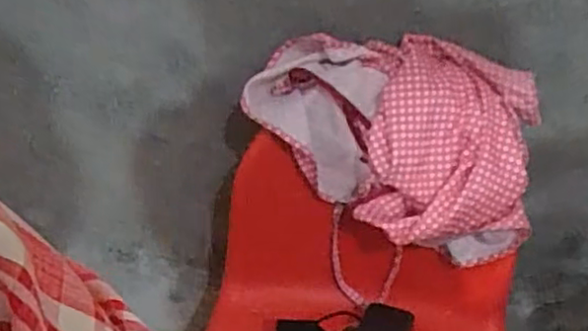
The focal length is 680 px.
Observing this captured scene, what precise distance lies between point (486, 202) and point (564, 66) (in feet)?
0.758

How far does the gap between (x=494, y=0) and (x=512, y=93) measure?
0.119 m

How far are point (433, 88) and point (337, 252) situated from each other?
0.227 metres

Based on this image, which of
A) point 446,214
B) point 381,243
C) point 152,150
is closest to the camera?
point 446,214

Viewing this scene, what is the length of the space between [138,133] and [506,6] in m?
0.466

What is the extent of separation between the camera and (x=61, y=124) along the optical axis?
85.3 cm

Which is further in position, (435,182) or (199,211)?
(199,211)

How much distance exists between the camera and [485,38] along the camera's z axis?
78.4cm

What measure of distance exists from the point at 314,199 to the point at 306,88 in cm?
12.3

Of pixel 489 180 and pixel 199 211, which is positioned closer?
pixel 489 180

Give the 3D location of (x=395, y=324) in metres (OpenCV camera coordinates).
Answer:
(0.113, 0.178, 0.753)

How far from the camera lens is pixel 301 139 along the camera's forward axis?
2.276 ft

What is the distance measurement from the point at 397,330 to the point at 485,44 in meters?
0.343

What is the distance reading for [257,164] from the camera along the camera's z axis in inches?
29.14

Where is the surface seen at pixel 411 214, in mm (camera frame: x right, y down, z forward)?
(122, 51, 700)

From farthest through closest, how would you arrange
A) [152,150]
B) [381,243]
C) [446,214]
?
1. [152,150]
2. [381,243]
3. [446,214]

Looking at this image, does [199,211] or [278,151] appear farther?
[199,211]

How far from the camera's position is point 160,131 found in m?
0.860

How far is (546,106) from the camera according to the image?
821 mm

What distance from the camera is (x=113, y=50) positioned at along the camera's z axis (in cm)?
78.9

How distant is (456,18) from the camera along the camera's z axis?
773mm

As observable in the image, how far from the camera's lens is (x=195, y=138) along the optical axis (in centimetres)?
86.7

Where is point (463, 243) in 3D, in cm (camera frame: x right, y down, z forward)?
(18.3, 8.4, 72.9)
